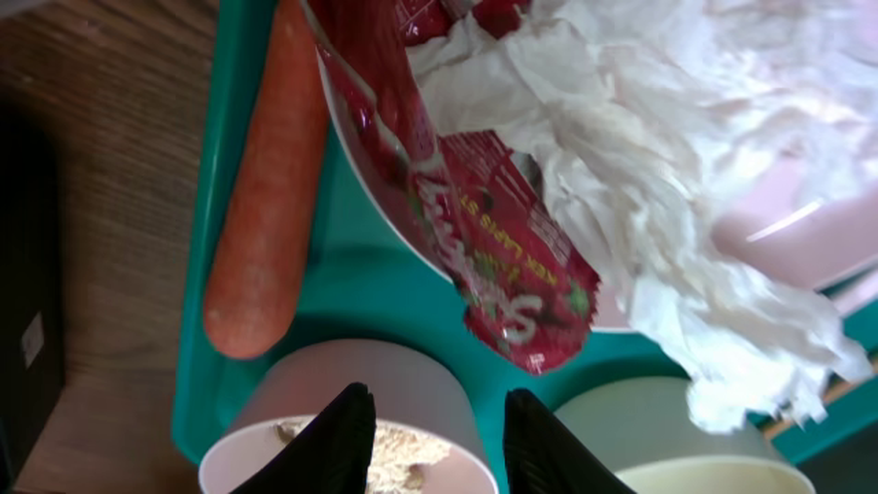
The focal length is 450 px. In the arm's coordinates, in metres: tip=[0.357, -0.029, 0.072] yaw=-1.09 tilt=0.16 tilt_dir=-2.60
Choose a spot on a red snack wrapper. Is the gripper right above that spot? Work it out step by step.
Red snack wrapper: pixel (516, 268)
Where the gripper would land: (436, 259)
Gap right in the picture ≈ 0.019 m
Gap up in the picture ≈ 0.015 m (as if seen from straight overhead; perspective puts the point's pixel below the landing spot)
Picture right, in the arm's axes = (cos(yaw), sin(yaw)) = (cos(-1.09), sin(-1.09)) = (0.462, -0.887)
Picture up, in the arm's axes = (-sin(yaw), cos(yaw)) = (0.887, 0.462)
Move = gap right × picture right + gap up × picture up = 0.019 × (0.462, -0.887) + 0.015 × (0.887, 0.462) = (0.022, -0.010) m
New position = tip + move = (0.357, -0.029) + (0.022, -0.010) = (0.379, -0.039) m
Distance to move = √(0.022² + (-0.010)²) = 0.024 m
Lined up (within 0.02 m)? 0.024 ≥ 0.02, so no
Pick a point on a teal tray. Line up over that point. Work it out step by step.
Teal tray: pixel (366, 273)
Where the gripper would land: (436, 259)
Gap right in the picture ≈ -0.027 m
Gap up in the picture ≈ -0.024 m
Picture right, in the arm's axes = (cos(yaw), sin(yaw)) = (cos(-1.09), sin(-1.09)) = (0.462, -0.887)
Picture up, in the arm's axes = (-sin(yaw), cos(yaw)) = (0.887, 0.462)
Move = gap right × picture right + gap up × picture up = -0.027 × (0.462, -0.887) + (-0.024) × (0.887, 0.462) = (-0.034, 0.013) m
New position = tip + move = (0.357, -0.029) + (-0.034, 0.013) = (0.323, -0.016) m
Distance to move = √((-0.034)² + 0.013²) = 0.036 m
Already lined up (within 0.02 m)? 0.036 ≥ 0.02, so no
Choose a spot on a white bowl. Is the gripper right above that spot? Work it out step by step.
White bowl: pixel (421, 404)
Where the gripper would land: (436, 259)
Gap right in the picture ≈ -0.006 m
Gap up in the picture ≈ -0.057 m
Picture right, in the arm's axes = (cos(yaw), sin(yaw)) = (cos(-1.09), sin(-1.09)) = (0.462, -0.887)
Picture up, in the arm's axes = (-sin(yaw), cos(yaw)) = (0.887, 0.462)
Move = gap right × picture right + gap up × picture up = -0.006 × (0.462, -0.887) + (-0.057) × (0.887, 0.462) = (-0.053, -0.021) m
New position = tip + move = (0.357, -0.029) + (-0.053, -0.021) = (0.304, -0.050) m
Distance to move = √((-0.053)² + (-0.021)²) = 0.057 m
Lined up (within 0.02 m)? 0.057 ≥ 0.02, so no
